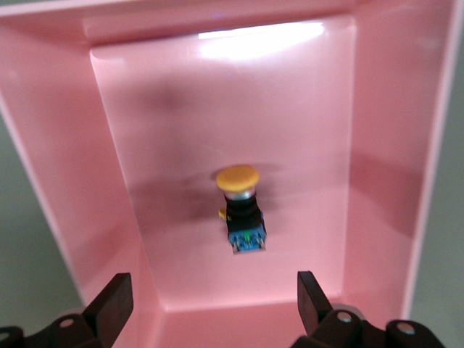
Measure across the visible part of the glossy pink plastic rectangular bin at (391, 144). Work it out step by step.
True size ≈ 25.8 cm
Edges: (29, 173), (433, 173)
Apparent size = 433 - 29 = 404 px
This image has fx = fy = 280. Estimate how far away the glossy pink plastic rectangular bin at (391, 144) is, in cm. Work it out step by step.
Distance = focal length * true size / apparent size = 280 * 25.8 / 404 = 17.9 cm
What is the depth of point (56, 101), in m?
0.198
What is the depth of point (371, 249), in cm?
24.6
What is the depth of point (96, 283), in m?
0.232
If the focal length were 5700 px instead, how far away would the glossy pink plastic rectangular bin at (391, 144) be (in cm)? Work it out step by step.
Distance = focal length * true size / apparent size = 5700 * 25.8 / 404 = 364.0 cm
